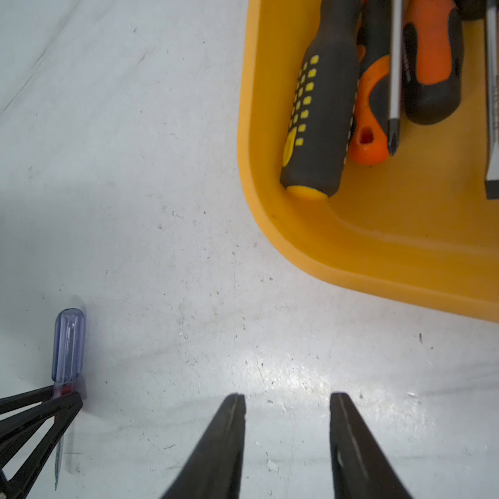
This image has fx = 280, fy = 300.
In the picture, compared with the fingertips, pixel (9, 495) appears lower.
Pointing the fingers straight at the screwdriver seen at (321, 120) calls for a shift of 1.2 cm to the right and 8.1 cm up.
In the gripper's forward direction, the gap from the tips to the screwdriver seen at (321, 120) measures 6.3 cm.
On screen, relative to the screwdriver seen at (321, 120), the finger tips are lower.
